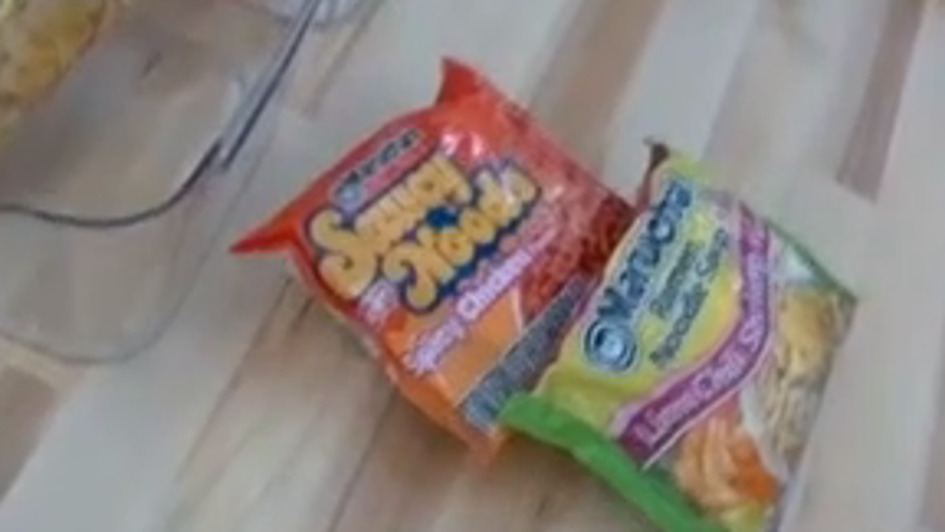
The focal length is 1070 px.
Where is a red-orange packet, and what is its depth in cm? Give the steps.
Location: (451, 234)
Edge pixels: (350, 156), (563, 336)
Span in the image = √((563 − 350)² + (336 − 156)²) = 279 px
Physical span ≈ 10.0 cm
Distance = focal length × physical span / span in the image = 1070 × 10.0 / 279 = 38.4 cm
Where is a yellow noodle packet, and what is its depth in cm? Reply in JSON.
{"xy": [684, 379], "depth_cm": 37.5}
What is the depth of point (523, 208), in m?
0.394
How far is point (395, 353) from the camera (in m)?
0.362
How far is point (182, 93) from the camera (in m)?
0.420
